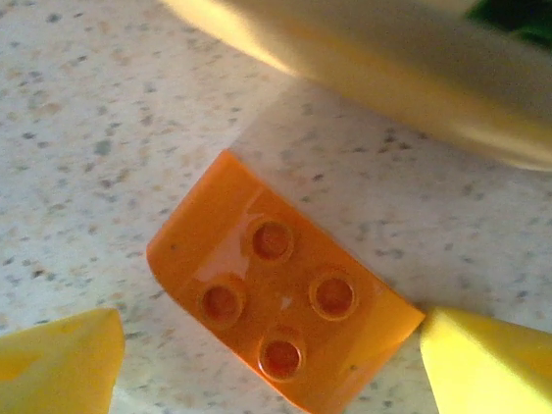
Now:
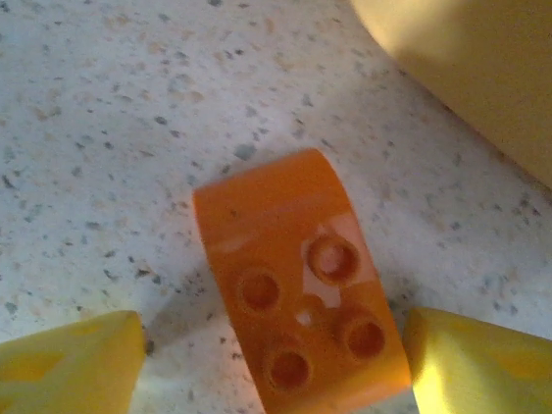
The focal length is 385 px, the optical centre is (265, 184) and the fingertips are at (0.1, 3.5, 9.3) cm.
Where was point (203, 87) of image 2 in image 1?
[57, 98]
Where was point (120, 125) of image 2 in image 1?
out of view
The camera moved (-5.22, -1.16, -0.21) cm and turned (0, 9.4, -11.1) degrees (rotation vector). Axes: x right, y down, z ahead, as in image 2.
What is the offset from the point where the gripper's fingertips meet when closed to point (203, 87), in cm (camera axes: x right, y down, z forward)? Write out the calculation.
Match in image 1: (57, 98)
Lens distortion: small
With the camera's turn undone = (57, 98) rotated by (0, -9.4, 11.1) degrees = (-9, 40)
Parallax in x = -9 - 203 = -212 px
Pixels from centre = -9 - 265 = -274 px
Depth = (focal length * move right - pixels from centre * move ahead) / parallax = (385 * (-5.22) - (-274) * (-0.21)) / (-212) = (-2009.7 - 57.54) / (-212) = -2067.24 / (-212) = 9.8 cm
Right of the camera = (x - centre x) * depth / focal length = (203 - 265) * 9.8 / 385 = -1.6 cm
Down from the camera = (y - centre y) * depth / focal length = (87 - 184) * 9.8 / 385 = -2.5 cm
Offset = (right, down, depth) - fingertips = (-1.6, -2.5, 9.8) - (0.1, 3.5, 9.3) = (-1.7, -6.0, 0.5) cm
Is that point where the fingertips would close? no
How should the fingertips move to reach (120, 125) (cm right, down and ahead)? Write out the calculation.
Match in image 1: out of view, so can't triangulate
Depth by eye: about 9.5 cm
Right of the camera = (x - centre x) * depth / focal length = (120 - 265) * 9.5 / 385 = -3.6 cm
Down from the camera = (y - centre y) * depth / focal length = (125 - 184) * 9.5 / 385 = -1.5 cm
Offset = (right, down, depth) - fingertips = (-3.6, -1.5, 9.5) - (0.1, 3.5, 9.3) = (-3.7, -5.0, 0.2) cm
Is that point where the fingertips would close? no
